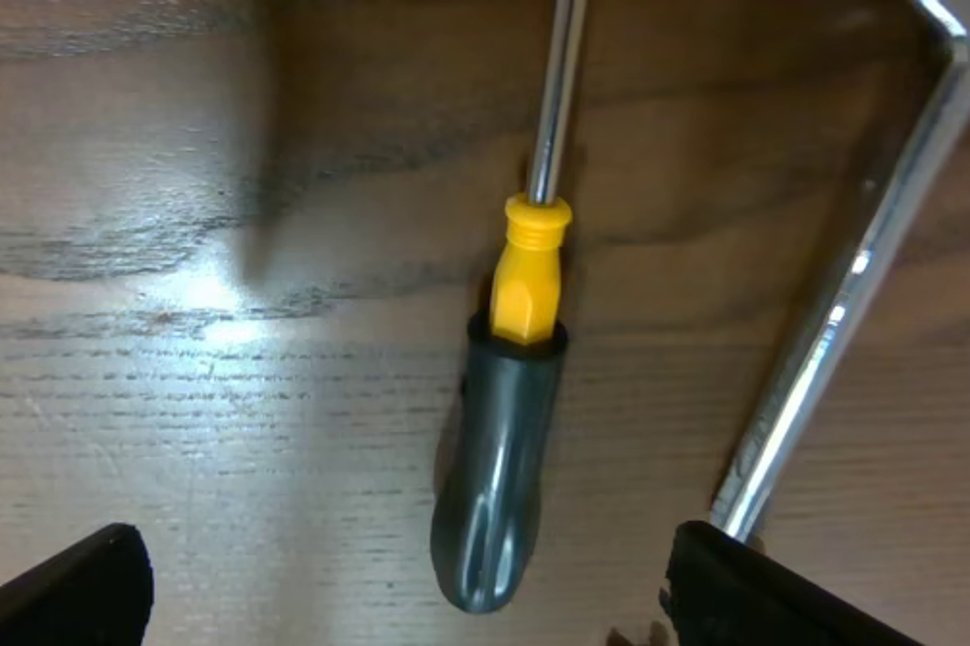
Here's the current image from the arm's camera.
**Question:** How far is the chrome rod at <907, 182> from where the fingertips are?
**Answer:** around 0.102 meters

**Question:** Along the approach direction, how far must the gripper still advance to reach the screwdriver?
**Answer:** around 0.029 meters

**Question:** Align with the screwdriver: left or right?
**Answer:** right

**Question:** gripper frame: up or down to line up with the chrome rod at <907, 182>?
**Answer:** up

